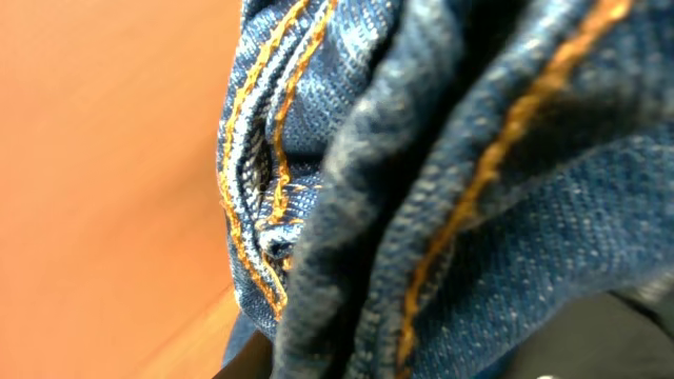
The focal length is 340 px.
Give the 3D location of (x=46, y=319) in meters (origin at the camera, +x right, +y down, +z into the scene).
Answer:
(-0.334, 0.147, 0.387)

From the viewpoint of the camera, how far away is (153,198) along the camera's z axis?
14.81 inches

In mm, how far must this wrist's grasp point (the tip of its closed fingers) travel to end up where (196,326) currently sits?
554

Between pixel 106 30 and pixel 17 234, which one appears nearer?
pixel 106 30

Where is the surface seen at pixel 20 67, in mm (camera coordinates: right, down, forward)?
(-231, -89, 247)

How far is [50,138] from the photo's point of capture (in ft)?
0.926

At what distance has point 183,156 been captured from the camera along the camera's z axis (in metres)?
0.368

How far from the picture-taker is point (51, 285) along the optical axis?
363 millimetres

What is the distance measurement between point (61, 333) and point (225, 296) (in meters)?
0.215

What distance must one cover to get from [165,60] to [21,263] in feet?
0.804

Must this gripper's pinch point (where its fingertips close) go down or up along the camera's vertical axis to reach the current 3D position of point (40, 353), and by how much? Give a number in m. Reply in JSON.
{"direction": "down", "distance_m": 0.165}

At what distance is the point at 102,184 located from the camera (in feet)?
1.091

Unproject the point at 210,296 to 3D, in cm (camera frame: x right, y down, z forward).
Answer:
(-20.6, 17.0, 54.7)

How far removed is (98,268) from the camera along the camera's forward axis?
38.8 cm

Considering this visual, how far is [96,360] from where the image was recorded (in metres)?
0.484

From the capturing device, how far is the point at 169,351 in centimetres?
55.7

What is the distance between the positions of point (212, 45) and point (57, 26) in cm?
11.4

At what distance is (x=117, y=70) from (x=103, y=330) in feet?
1.179

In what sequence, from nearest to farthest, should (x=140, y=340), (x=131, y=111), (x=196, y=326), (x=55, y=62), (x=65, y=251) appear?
1. (x=55, y=62)
2. (x=131, y=111)
3. (x=65, y=251)
4. (x=140, y=340)
5. (x=196, y=326)

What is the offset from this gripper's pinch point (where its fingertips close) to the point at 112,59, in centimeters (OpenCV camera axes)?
(-18.4, -14.1, 18.2)

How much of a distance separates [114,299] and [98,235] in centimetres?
11.8

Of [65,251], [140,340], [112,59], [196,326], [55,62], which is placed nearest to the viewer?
[55,62]

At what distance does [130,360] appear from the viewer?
532 mm

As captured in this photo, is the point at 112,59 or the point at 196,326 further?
the point at 196,326

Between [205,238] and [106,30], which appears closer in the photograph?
[106,30]

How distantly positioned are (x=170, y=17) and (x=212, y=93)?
78mm
